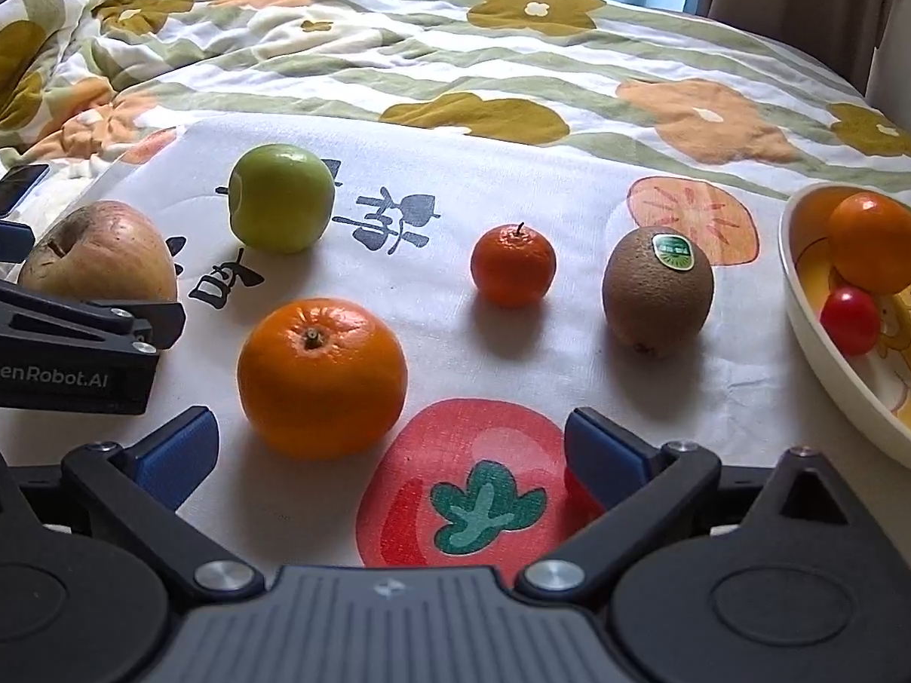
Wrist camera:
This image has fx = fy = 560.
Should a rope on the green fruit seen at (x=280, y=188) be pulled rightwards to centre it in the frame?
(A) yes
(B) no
A
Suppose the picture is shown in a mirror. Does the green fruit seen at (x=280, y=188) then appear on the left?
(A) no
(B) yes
A
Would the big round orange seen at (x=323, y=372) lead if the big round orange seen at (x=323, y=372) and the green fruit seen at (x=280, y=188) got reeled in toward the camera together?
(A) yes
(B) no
A
